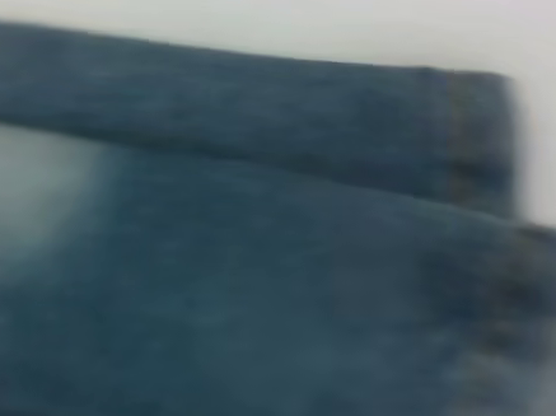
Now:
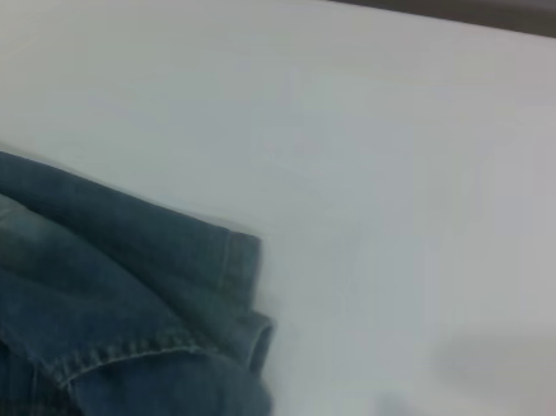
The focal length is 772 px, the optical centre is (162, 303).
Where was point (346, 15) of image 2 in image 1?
out of view
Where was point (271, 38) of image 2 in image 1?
out of view
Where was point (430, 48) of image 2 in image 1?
out of view
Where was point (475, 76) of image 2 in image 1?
out of view
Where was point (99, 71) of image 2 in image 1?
out of view
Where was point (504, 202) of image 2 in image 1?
out of view
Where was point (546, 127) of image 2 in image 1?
out of view
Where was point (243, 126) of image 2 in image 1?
out of view
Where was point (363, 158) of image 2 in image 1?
out of view
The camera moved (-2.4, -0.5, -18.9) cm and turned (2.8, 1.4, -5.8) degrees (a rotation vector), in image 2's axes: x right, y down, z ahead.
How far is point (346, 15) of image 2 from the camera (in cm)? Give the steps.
Match in image 1: out of view, so can't triangulate
Depth ≈ 42.5 cm
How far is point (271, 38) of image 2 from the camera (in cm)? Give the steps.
Match in image 1: out of view, so can't triangulate
Depth ≈ 43.2 cm
